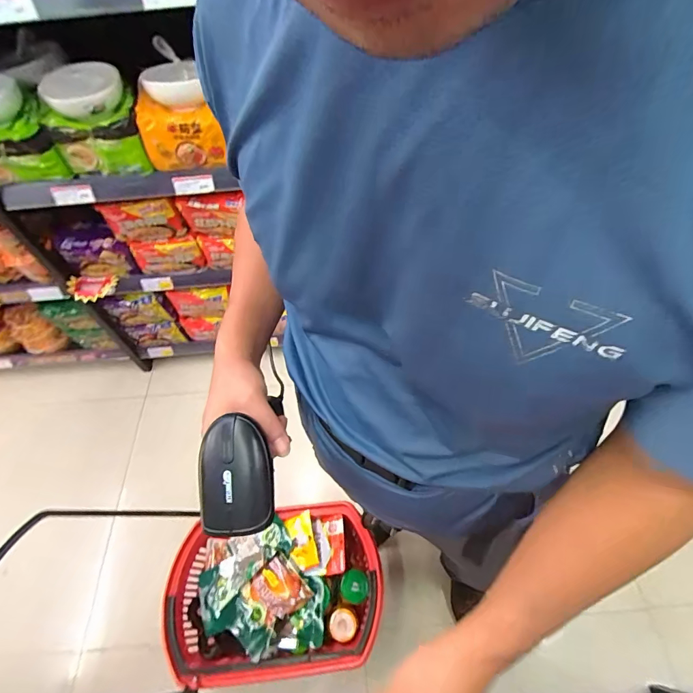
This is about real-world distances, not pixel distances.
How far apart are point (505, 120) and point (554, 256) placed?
6.1 cm

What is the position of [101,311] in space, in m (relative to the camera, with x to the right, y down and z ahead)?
(-0.808, -0.116, 1.269)

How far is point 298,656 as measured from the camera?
786mm

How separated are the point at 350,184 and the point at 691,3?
0.144 m

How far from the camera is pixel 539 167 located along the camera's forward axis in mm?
156

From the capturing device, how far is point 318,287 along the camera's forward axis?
0.288 meters

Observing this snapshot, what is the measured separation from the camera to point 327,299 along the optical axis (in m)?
0.290

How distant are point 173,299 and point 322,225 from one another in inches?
44.53

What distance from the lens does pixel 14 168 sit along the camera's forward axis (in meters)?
0.909

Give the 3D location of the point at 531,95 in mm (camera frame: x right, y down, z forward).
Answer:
(69, -94, 144)

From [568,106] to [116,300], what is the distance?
1.370 m

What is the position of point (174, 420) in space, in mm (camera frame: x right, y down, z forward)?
(-662, 286, 1485)

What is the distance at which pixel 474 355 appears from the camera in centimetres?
23.0

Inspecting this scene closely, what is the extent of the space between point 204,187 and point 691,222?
976 millimetres

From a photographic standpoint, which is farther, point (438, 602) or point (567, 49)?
point (438, 602)

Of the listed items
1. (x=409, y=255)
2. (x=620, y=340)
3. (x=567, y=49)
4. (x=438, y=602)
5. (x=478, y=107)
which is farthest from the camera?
(x=438, y=602)

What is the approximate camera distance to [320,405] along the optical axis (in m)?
0.376

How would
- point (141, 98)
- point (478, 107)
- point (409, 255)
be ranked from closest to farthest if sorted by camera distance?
point (478, 107) < point (409, 255) < point (141, 98)

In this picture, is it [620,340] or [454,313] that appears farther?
[454,313]

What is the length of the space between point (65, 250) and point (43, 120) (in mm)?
372

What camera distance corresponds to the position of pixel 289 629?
794 millimetres

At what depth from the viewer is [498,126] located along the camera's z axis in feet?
0.510

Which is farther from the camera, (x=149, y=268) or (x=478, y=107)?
(x=149, y=268)
